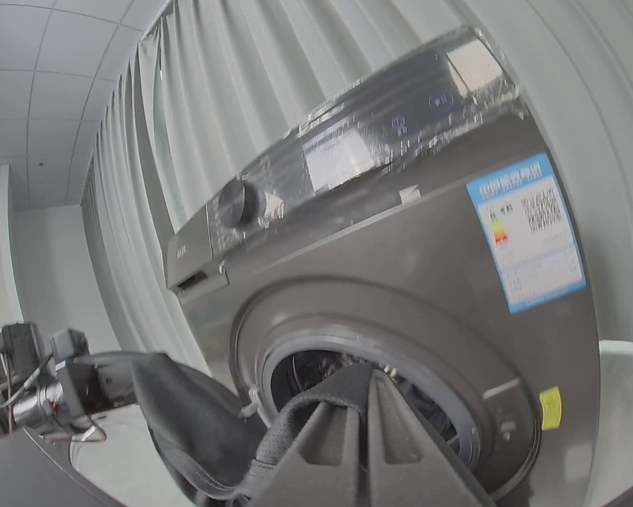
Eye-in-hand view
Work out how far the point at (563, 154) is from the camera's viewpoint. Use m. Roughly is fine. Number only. 0.47
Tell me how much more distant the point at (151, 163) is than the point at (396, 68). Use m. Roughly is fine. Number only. 1.23
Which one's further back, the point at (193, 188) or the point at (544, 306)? point at (193, 188)
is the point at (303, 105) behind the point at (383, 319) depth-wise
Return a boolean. True
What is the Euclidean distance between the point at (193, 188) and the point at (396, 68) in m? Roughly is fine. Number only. 1.28
